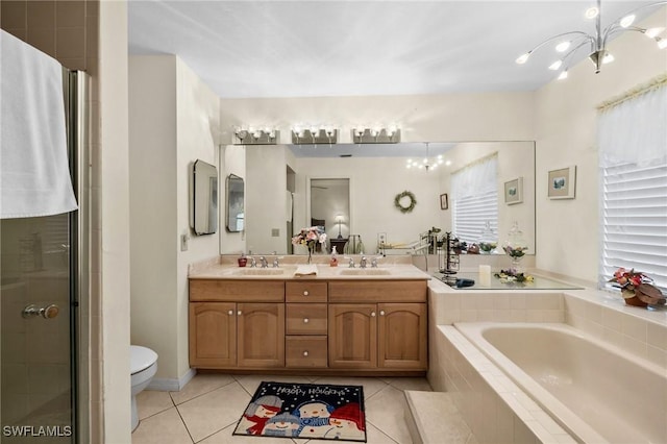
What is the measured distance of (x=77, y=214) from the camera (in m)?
1.09

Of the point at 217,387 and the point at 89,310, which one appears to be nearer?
the point at 89,310

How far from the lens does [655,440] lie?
143cm

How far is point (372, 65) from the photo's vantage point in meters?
2.44

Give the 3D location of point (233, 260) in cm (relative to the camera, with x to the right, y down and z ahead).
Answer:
(-97, 37, 310)

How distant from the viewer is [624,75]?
78.0 inches

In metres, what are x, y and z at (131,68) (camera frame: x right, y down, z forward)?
(-1.49, -1.13, 2.34)

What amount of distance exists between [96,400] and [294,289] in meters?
1.50

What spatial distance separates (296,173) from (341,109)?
75cm

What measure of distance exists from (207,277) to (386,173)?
187cm

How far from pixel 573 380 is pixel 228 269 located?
103 inches

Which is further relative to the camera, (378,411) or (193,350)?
(193,350)

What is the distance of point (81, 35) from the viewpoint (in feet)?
3.74

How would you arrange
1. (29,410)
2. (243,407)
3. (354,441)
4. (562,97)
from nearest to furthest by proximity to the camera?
(29,410)
(354,441)
(243,407)
(562,97)

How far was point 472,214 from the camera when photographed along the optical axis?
10.0 ft

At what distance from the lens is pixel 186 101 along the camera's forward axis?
97.3 inches

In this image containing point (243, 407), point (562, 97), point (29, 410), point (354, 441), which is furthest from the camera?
point (562, 97)

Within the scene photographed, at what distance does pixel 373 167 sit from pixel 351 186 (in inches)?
11.1

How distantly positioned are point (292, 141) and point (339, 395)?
222cm

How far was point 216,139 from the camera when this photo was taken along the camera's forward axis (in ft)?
9.83

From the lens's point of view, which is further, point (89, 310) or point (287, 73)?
point (287, 73)

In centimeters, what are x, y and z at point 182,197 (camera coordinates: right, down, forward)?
(-115, -19, 243)

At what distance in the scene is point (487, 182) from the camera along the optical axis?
9.88 ft
